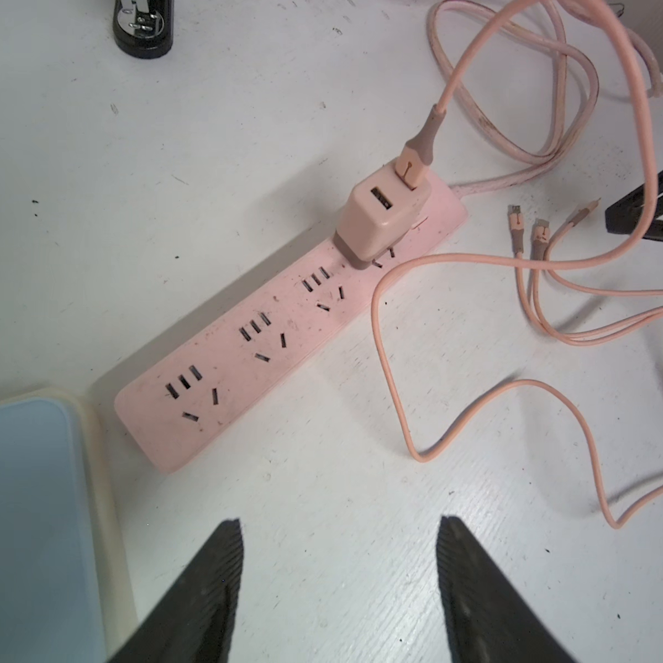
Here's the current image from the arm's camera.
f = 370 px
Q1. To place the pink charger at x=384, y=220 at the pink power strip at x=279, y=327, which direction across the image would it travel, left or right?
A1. left

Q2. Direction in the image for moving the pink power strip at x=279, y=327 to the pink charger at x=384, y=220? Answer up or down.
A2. up

